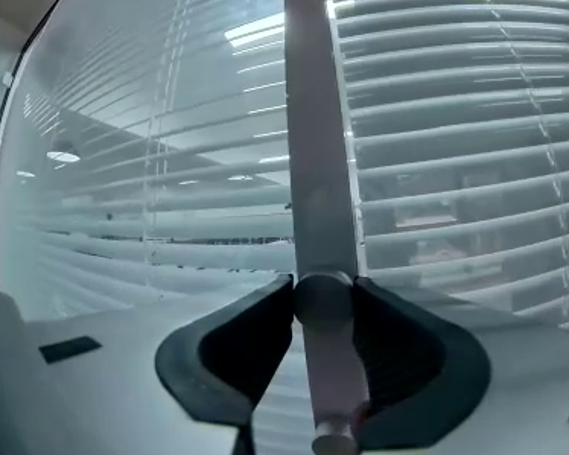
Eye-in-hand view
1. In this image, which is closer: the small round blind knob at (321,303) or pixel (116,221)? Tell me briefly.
Looks like the small round blind knob at (321,303).
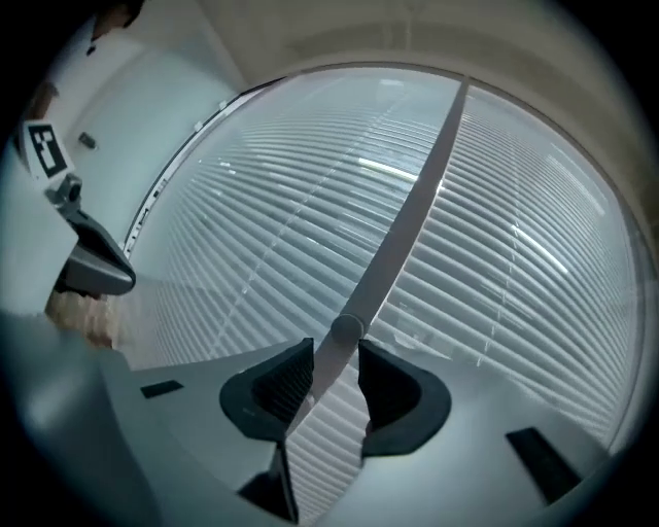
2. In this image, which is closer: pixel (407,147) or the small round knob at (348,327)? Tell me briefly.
Looks like the small round knob at (348,327).
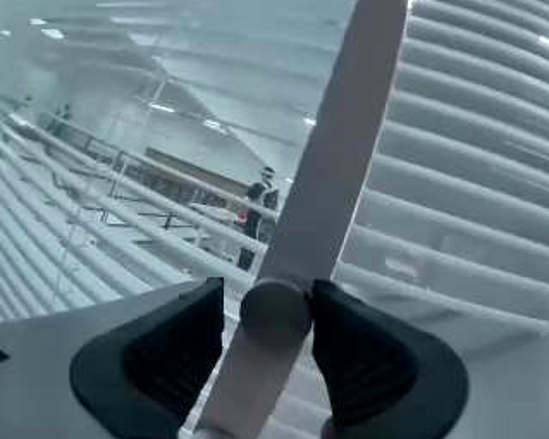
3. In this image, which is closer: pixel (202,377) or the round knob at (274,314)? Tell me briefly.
Looks like pixel (202,377).
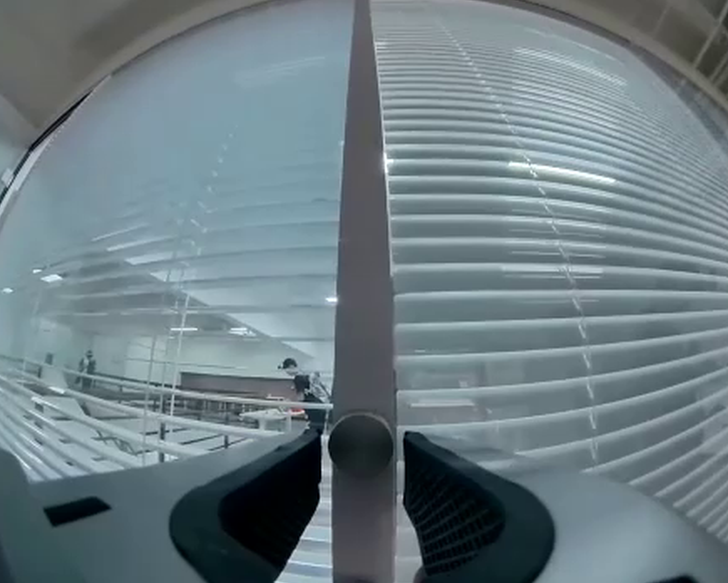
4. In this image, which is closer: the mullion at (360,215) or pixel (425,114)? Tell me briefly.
Looks like the mullion at (360,215).
